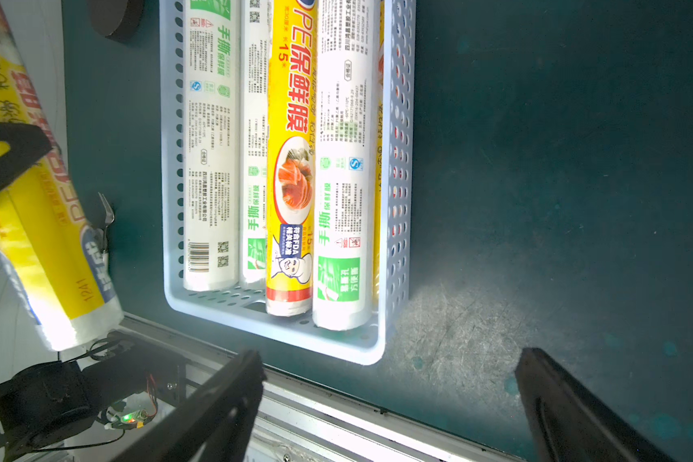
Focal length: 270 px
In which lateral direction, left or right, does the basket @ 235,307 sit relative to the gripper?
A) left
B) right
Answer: A) left
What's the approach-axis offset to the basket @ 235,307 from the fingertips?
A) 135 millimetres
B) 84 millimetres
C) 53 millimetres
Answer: A) 135 millimetres
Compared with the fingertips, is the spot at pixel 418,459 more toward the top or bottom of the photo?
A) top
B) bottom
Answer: B) bottom
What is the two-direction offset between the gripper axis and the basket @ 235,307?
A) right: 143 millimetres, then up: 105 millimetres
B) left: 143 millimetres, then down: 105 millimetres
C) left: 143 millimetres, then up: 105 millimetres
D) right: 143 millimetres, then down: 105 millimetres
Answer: B) left: 143 millimetres, then down: 105 millimetres
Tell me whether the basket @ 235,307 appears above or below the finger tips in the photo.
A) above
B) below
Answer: A) above
